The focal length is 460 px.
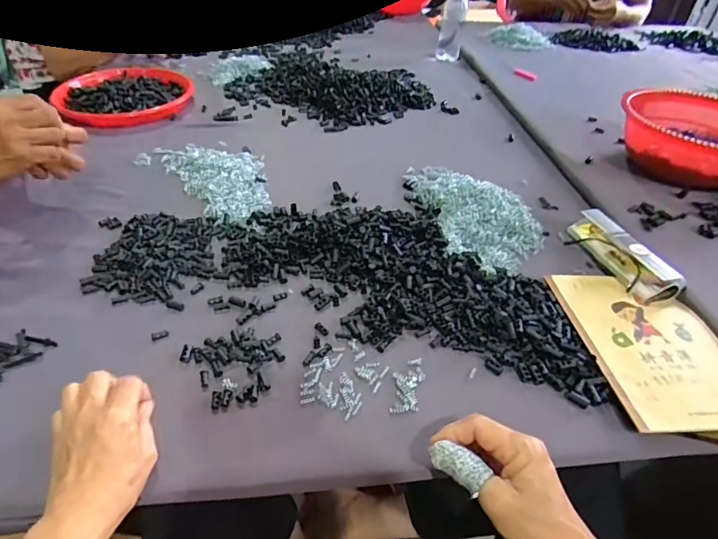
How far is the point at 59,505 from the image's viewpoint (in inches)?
12.11

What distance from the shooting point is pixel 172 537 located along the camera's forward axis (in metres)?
0.422

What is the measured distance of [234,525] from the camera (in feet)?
1.482

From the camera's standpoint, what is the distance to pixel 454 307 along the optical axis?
516 mm

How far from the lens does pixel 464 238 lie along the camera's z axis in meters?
0.618

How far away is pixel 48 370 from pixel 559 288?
1.809 feet

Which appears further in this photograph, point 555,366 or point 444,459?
point 555,366

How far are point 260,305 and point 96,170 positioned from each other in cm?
42.0

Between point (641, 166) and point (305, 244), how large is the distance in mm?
594

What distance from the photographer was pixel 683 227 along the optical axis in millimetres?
662

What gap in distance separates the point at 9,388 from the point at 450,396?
1.345 ft

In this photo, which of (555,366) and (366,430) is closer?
(366,430)

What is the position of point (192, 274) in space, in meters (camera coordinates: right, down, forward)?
(-0.198, 0.006, 0.549)

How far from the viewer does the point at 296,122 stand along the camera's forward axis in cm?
91.4

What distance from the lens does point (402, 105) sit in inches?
38.65

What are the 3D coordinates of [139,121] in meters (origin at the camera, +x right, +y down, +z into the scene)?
(-0.423, -0.284, 0.886)

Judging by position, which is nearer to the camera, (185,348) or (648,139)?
(185,348)

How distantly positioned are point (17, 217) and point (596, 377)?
74.9cm

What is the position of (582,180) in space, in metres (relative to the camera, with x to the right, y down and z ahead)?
(0.364, -0.145, 0.765)

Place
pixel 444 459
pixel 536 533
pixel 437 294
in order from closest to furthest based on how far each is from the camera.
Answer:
pixel 536 533 → pixel 444 459 → pixel 437 294

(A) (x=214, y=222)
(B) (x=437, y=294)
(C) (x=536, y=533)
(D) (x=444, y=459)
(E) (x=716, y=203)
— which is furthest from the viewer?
(E) (x=716, y=203)

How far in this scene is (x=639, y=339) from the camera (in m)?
0.494

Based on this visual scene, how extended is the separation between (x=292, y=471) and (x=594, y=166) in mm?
697
